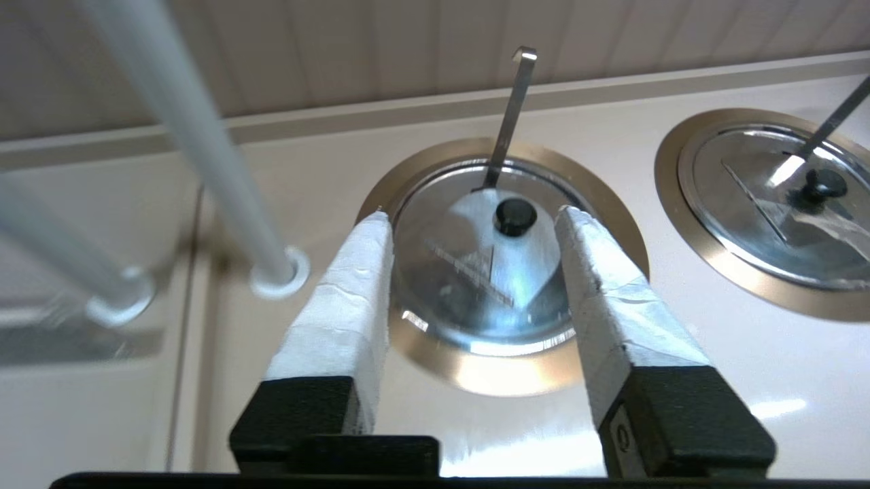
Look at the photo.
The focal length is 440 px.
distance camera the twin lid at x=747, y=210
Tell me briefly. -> It's 49.5 cm away.
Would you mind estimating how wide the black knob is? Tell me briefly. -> I'd put it at 4.4 cm.
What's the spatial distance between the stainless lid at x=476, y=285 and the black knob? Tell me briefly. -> About 8.4 cm apart.
